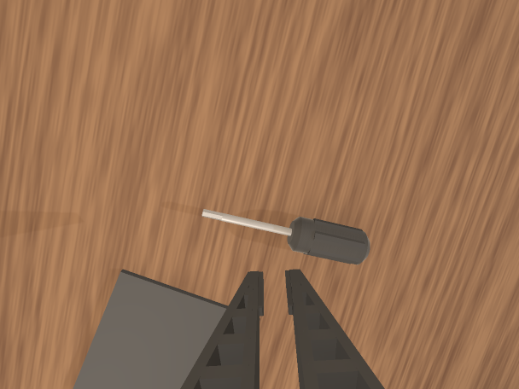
gap fingertips the screwdriver at (x=312, y=236): 4.1 cm.
the tile at (x=148, y=336) left-right relation to gripper: Left.
Image up/down needed from the gripper axis for the tile at (x=148, y=336): Down.
jaw tips to the tile at (x=148, y=336) forward along the approach axis: 2.6 cm.
claw alignment to the spot at (x=67, y=116): 9.9 cm to the left; 4.8 cm up.
the spot at (x=308, y=235) horizontal offset from tool tip: 1.8 cm to the right.
